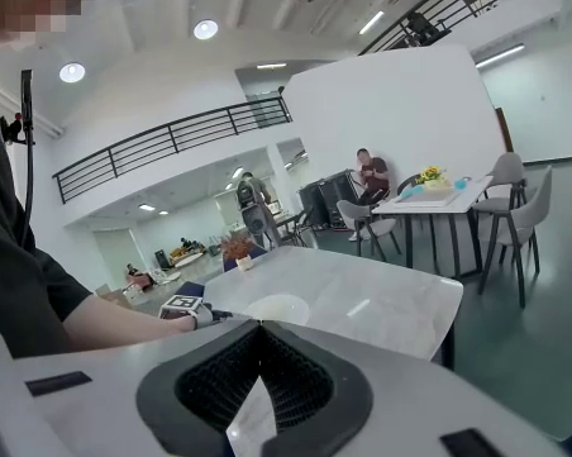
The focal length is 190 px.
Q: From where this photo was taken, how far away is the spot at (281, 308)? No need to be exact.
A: 0.4 m
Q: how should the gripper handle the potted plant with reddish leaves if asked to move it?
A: Grip it gently by the pot rather than the leaves, and keep it upright.
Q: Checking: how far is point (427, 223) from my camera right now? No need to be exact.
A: 2.5 m
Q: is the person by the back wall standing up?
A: No, they're sitting down.
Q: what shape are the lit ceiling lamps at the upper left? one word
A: Round
